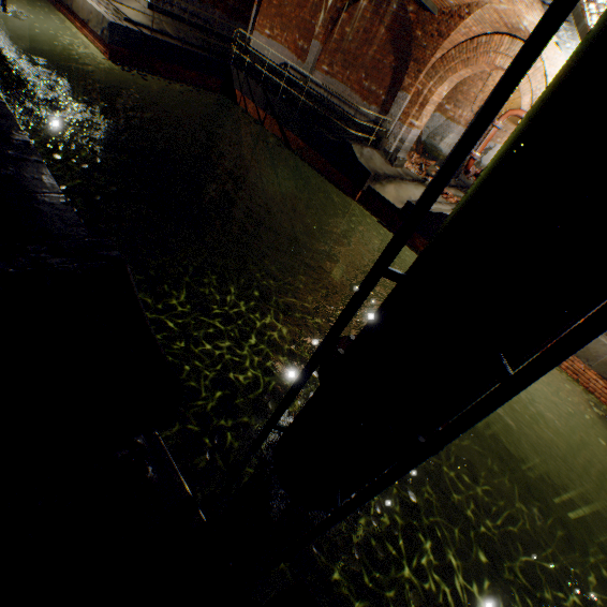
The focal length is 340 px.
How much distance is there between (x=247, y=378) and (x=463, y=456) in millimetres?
7060

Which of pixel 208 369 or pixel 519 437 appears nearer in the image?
pixel 208 369

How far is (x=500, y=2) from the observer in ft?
28.4

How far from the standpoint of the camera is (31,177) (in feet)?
13.2

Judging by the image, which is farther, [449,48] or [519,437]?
[449,48]

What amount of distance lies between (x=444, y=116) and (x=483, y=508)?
16541 millimetres

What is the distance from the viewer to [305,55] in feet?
50.8

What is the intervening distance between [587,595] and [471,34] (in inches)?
634

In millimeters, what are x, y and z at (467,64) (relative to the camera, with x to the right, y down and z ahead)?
(5271, -7704, 11507)

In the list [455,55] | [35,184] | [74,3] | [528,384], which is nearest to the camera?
[528,384]

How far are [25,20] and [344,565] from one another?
26.9m

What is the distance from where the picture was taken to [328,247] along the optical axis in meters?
13.7

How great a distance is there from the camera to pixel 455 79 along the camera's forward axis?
478 inches

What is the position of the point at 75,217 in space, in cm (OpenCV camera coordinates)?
(-257, -96, 383)

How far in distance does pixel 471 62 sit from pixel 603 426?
1140cm

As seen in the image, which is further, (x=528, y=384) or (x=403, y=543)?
(x=403, y=543)

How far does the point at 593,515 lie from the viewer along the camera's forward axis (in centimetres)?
936

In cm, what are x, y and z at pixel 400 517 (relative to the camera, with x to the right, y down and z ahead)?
(243, 541, 855)

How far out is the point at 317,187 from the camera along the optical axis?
1356 centimetres

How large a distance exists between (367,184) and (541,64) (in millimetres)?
5630

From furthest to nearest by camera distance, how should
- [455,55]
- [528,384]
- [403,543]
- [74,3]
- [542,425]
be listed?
[74,3], [455,55], [542,425], [403,543], [528,384]

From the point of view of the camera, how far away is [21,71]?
56.9 ft

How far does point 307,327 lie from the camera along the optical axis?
40.6 ft
